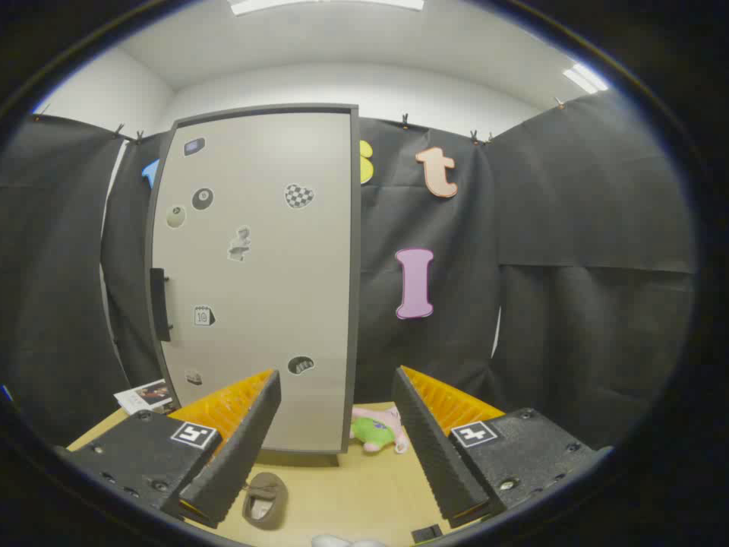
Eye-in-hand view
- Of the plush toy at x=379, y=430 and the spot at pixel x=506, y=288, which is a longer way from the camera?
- The spot at pixel x=506, y=288.
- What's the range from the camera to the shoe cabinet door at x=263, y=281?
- I'd say 376 millimeters.
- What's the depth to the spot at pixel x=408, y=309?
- The camera is 1014 millimeters from the spot at pixel x=408, y=309.
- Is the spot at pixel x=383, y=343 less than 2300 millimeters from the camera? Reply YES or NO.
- YES
